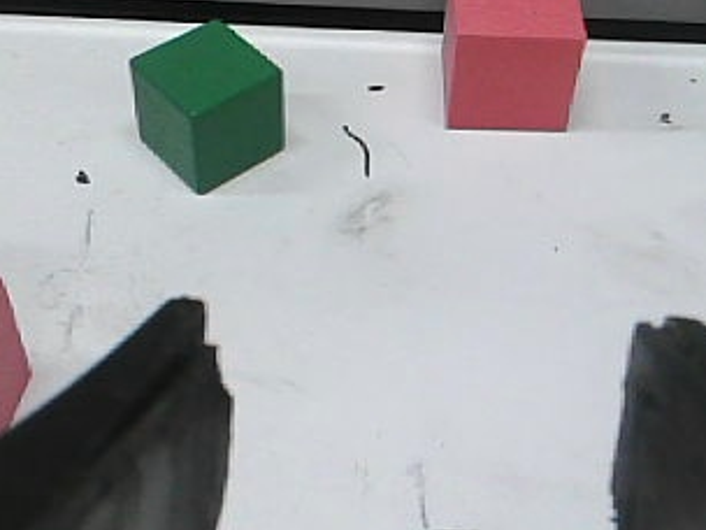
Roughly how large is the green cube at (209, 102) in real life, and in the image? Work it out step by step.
Real size ≈ 6.9 cm
Edge pixels: (145, 139), (274, 66)
Size in the image = √((274 - 145)² + (139 - 66)²) = 148 px
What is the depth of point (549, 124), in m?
0.548
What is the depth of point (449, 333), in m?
0.462
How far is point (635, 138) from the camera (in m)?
0.555
